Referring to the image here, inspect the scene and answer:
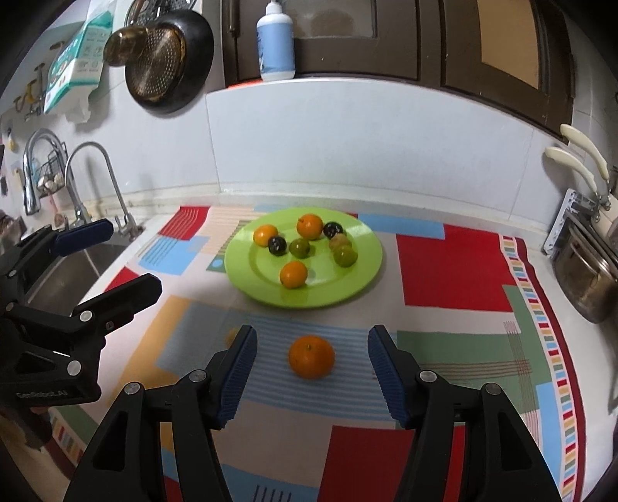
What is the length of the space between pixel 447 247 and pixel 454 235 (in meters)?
0.04

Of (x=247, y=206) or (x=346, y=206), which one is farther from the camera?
(x=247, y=206)

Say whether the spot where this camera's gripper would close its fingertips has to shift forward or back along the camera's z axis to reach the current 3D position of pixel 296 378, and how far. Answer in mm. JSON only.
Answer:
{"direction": "forward", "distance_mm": 77}

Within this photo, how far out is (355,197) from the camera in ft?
1.29

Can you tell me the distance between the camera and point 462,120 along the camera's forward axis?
26.8 centimetres

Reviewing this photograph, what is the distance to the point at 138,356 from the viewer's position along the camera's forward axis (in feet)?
0.69

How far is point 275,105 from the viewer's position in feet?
1.04

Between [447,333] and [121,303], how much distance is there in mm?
294

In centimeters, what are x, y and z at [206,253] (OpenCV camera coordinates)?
(-17.1, -2.0, 35.8)

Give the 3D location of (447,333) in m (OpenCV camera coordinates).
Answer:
(0.155, 0.078, 0.234)

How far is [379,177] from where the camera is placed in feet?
1.22

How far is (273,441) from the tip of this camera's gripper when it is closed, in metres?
0.12

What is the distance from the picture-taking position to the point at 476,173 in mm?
318

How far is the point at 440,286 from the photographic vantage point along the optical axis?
29.0cm

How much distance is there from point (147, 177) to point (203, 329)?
1.447 feet

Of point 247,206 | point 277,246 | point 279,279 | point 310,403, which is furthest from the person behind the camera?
point 247,206

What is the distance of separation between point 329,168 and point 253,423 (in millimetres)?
376

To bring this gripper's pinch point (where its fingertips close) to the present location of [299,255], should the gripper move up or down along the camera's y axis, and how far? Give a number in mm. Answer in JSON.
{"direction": "up", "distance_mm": 50}

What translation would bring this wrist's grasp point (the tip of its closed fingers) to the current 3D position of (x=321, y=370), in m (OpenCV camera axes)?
(0.006, 0.054, 0.062)

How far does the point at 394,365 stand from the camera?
83 mm

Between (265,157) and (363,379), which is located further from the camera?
(265,157)

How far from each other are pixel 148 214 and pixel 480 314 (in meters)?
0.71

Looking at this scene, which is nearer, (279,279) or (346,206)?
(279,279)

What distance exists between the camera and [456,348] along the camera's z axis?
218 millimetres

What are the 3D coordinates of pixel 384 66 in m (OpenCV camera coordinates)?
(0.123, -0.343, 0.290)

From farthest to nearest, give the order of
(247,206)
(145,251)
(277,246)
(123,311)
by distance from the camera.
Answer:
(247,206) > (145,251) > (277,246) > (123,311)

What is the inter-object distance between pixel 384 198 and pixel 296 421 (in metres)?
0.35
